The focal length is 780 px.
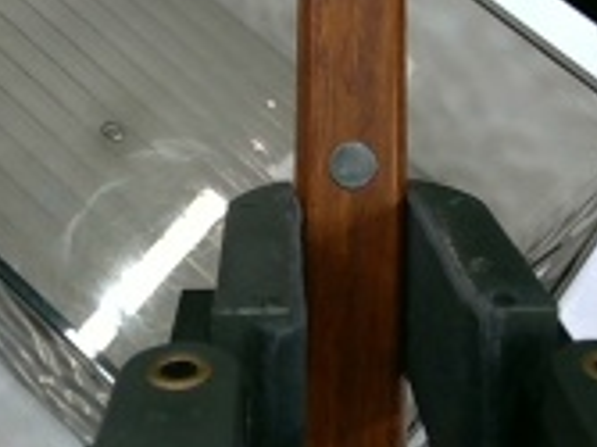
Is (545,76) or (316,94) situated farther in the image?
(545,76)

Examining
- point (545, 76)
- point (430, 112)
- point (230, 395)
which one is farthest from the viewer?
point (430, 112)

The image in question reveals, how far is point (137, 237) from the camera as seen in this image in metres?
0.24

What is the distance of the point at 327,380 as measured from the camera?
3.55 inches

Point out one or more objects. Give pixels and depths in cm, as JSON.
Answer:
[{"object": "brown wooden handle", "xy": [352, 33], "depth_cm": 8.5}]

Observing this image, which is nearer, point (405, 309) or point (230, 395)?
point (230, 395)

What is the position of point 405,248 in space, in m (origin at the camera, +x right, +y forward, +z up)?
(0.012, 0.090, -0.003)

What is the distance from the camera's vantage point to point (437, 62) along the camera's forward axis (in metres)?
0.25

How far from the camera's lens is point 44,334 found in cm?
15.6

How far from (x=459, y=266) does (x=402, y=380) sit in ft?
0.07

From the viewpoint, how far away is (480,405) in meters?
0.07

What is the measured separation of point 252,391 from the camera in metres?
0.07

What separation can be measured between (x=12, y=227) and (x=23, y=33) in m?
0.07

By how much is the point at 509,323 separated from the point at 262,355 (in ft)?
0.07

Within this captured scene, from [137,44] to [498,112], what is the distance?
12.9cm

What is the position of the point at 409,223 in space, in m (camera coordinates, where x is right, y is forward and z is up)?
(0.013, 0.089, 0.000)

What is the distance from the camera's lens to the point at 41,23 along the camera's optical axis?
0.27 m

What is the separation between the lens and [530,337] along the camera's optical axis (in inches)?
2.81
